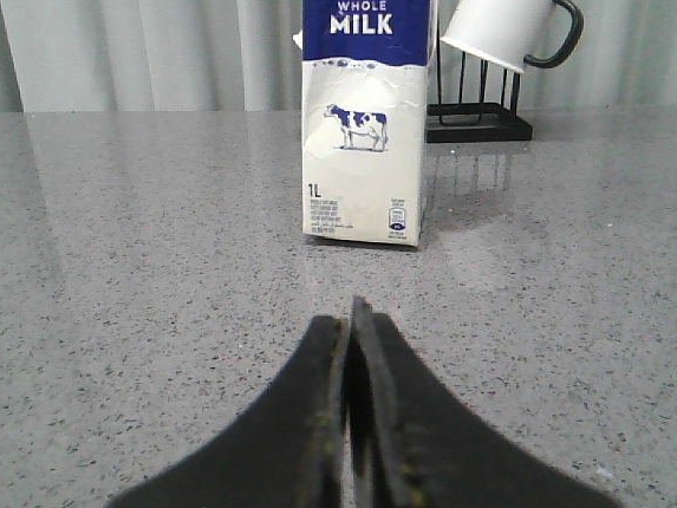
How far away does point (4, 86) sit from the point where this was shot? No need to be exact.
30 inches
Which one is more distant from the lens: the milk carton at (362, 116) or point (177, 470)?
the milk carton at (362, 116)
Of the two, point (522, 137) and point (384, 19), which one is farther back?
point (522, 137)
